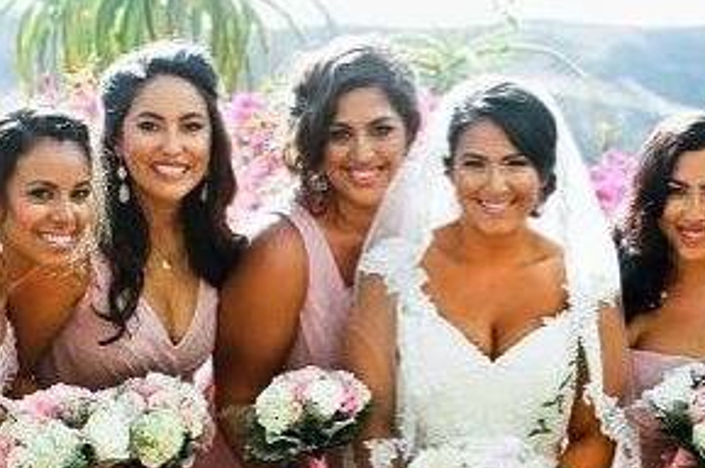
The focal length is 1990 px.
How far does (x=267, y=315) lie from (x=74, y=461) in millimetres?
970

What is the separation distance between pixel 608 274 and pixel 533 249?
253 mm

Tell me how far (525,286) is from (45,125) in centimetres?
154

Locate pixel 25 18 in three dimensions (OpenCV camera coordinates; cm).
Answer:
(-223, -147, 1376)

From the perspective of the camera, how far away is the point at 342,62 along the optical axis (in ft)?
21.4

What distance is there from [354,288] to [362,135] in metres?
0.51

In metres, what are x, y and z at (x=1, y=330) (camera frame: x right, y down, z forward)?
(-1.03, 0.28, 5.89)

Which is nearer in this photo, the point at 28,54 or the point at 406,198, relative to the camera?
the point at 406,198

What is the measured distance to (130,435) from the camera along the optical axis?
225 inches

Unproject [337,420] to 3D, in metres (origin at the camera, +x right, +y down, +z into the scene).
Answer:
(-0.04, 0.55, 5.80)

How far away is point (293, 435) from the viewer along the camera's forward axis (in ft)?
19.0

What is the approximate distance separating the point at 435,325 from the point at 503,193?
17.9 inches

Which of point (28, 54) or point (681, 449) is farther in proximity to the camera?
point (28, 54)

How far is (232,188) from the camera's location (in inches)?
257

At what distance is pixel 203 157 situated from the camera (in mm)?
6349

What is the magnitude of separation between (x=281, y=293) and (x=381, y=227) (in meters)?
0.39

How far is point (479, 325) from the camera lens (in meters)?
6.10

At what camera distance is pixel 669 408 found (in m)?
6.02

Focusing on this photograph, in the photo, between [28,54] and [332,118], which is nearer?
[332,118]

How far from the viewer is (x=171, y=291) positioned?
635 cm

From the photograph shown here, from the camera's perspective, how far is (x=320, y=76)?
655cm
